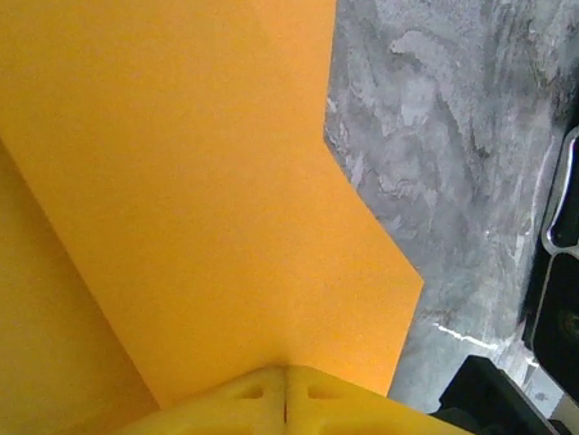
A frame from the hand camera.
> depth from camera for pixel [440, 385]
Approx. 10.4 in.
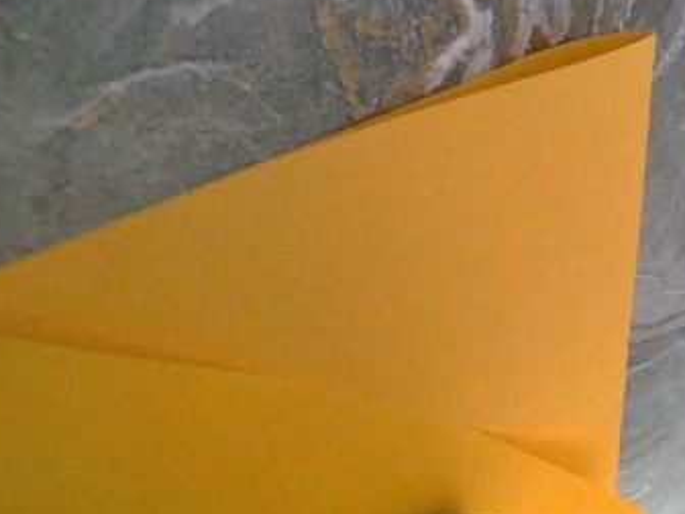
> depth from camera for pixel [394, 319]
Approx. 2.8 in.
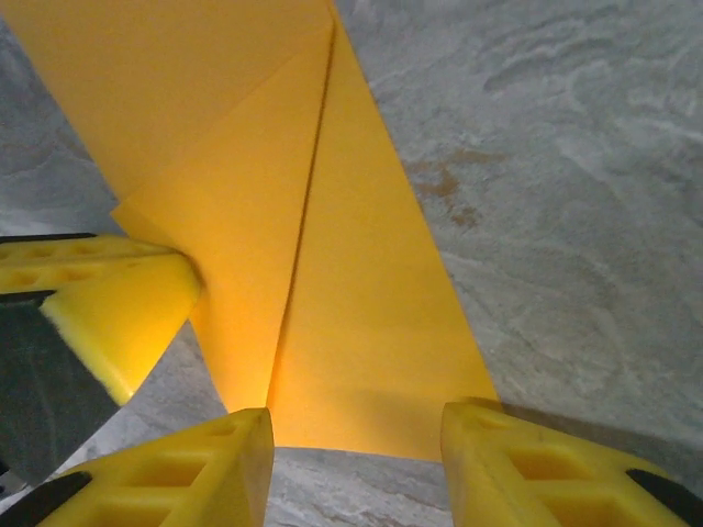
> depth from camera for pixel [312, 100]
Approx. 3.3 in.
